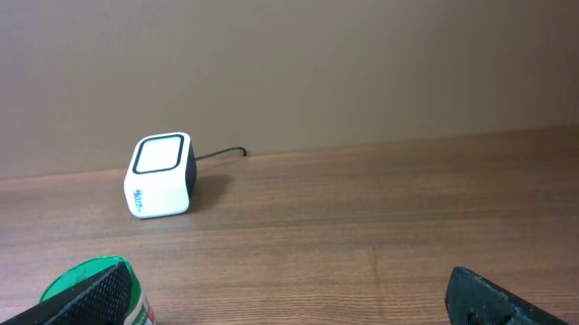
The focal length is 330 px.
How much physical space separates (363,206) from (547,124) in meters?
0.437

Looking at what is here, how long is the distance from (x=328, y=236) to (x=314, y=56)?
0.319m

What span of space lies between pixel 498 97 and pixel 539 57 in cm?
8.7

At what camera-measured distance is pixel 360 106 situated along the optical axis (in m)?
0.604

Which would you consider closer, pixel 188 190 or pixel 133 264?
pixel 133 264

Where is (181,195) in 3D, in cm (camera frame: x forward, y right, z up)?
(47.4, -15.6, -4.8)

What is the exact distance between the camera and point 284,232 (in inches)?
16.61

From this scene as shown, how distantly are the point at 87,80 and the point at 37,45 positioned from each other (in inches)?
3.66

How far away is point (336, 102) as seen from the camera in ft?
1.973

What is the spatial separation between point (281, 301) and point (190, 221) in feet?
0.668

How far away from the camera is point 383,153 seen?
23.47 inches

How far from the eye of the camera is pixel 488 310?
7.6cm

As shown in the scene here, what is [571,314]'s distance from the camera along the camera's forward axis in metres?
0.278

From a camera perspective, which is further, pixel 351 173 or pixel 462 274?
pixel 351 173

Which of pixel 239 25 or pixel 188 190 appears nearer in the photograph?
pixel 188 190

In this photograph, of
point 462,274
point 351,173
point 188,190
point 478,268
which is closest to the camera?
point 462,274

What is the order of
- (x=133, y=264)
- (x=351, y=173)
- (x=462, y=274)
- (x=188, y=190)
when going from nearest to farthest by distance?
(x=462, y=274) → (x=133, y=264) → (x=188, y=190) → (x=351, y=173)

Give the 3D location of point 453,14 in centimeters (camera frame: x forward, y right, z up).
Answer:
(53.0, 26.7, 24.2)

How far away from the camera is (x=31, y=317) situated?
63mm

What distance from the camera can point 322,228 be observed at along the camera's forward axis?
42.0 centimetres

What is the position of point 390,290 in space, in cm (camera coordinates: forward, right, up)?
(32.1, 9.9, -12.6)

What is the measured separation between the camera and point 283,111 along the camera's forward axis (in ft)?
2.007

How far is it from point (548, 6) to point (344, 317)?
0.583 m
